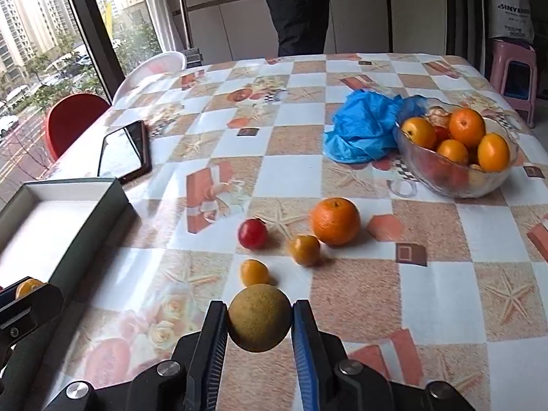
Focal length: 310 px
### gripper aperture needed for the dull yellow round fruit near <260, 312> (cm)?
About 2.3cm

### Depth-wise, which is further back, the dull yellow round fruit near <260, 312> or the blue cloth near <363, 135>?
The blue cloth

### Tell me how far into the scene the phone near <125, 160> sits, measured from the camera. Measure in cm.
About 37.1cm

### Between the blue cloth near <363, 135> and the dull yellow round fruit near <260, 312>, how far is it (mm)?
About 237mm

